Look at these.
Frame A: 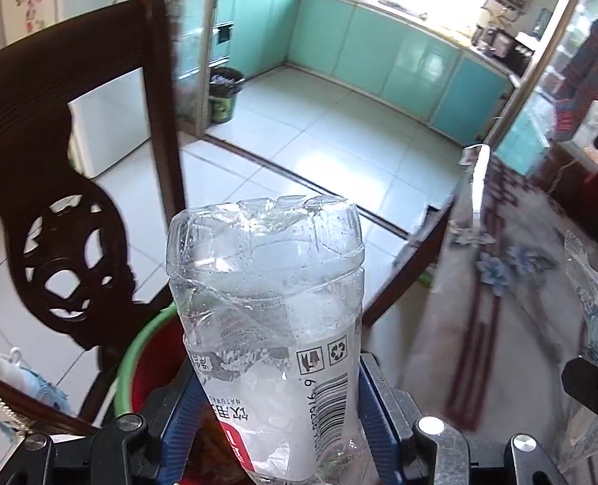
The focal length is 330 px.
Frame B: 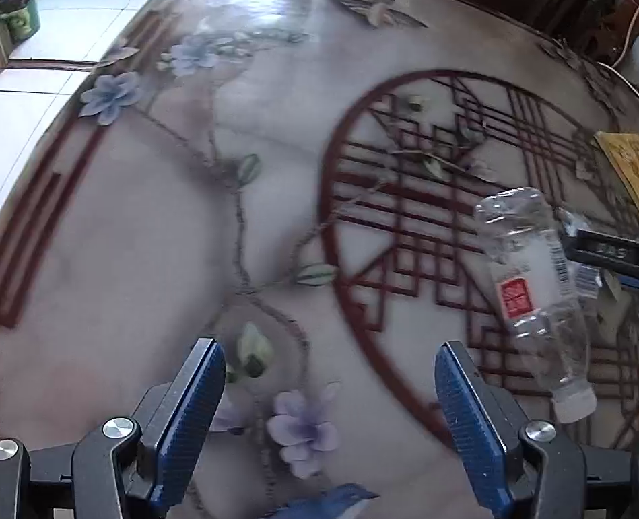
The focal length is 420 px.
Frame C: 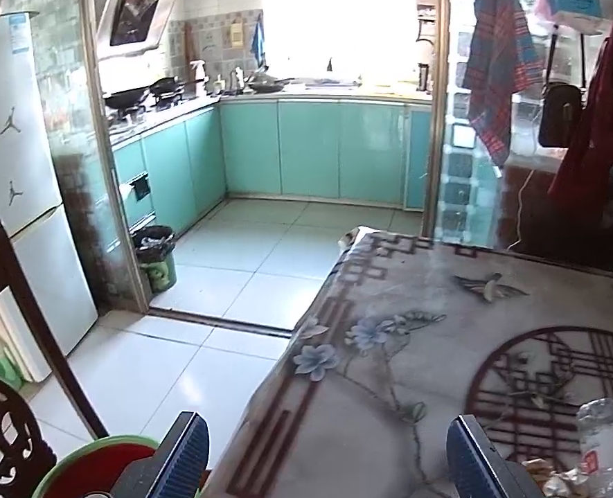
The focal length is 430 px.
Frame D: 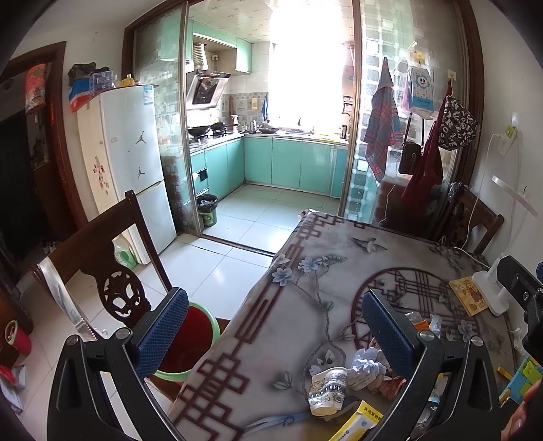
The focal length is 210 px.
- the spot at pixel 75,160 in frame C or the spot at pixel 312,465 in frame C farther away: spot at pixel 75,160 in frame C
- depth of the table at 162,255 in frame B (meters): 0.261
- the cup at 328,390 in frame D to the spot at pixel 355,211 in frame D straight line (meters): 1.212
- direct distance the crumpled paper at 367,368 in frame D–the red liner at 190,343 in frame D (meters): 0.565
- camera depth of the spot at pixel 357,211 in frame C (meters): 2.812
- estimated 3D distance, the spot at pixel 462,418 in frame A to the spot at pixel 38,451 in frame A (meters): 0.308
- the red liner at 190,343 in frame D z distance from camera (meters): 0.597
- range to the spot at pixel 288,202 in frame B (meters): 0.298
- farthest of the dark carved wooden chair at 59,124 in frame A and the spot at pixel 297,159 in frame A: spot at pixel 297,159 in frame A
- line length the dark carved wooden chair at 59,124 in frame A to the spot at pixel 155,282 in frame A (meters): 0.916
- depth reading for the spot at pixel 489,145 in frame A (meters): 1.036
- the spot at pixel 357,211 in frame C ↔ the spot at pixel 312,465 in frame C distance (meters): 2.484
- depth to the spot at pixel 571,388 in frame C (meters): 0.457
